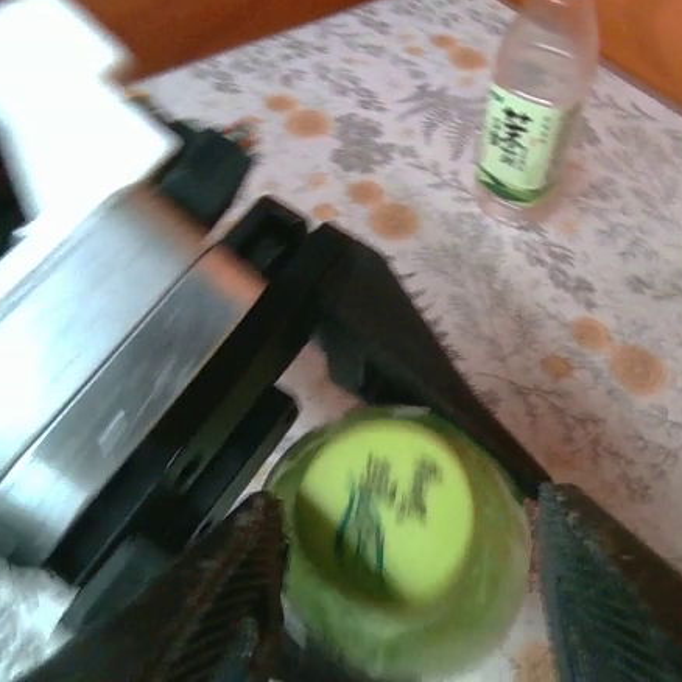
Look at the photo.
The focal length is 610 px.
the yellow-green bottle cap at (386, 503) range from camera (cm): 9
